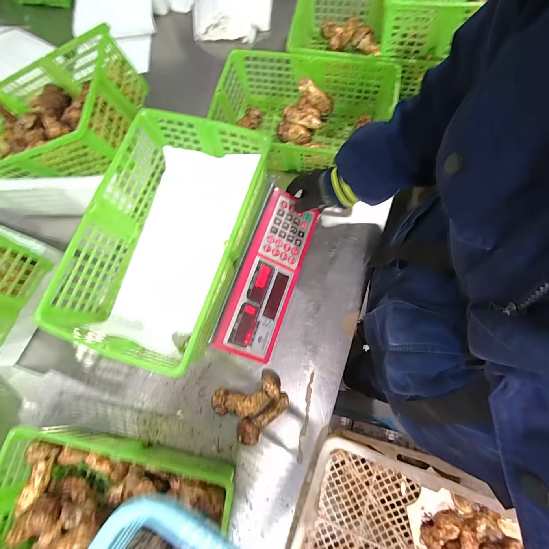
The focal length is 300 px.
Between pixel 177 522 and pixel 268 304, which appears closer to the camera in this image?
pixel 177 522

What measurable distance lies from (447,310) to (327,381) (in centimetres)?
28.3

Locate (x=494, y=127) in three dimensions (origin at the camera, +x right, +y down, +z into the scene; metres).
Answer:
(0.125, -0.084, 0.169)

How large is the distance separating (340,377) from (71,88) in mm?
731

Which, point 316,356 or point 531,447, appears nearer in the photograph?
point 531,447

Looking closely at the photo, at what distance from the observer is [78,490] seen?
18.43 inches

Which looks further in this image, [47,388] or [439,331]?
[47,388]

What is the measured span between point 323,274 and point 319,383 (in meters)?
0.198

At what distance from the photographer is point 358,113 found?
2.178 ft

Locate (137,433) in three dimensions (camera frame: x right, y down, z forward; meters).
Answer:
(-0.239, 0.276, 0.517)

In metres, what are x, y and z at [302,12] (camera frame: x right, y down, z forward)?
(0.064, -0.594, 0.673)

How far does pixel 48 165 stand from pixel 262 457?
0.601 m

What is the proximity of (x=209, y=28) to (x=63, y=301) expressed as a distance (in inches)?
28.58

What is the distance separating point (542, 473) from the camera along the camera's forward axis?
0.153 metres

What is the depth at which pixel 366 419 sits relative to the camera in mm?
1111

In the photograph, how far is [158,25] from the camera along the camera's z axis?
77.1 centimetres

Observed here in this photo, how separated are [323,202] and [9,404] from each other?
679mm

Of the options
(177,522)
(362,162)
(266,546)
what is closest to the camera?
(177,522)

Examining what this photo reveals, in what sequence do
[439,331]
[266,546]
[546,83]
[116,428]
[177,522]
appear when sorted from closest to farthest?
[546,83] → [177,522] → [439,331] → [266,546] → [116,428]

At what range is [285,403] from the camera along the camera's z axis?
0.499 meters

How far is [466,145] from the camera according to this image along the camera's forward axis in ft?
0.611

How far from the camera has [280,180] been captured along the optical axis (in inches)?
25.51

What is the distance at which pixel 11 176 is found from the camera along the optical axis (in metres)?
0.524
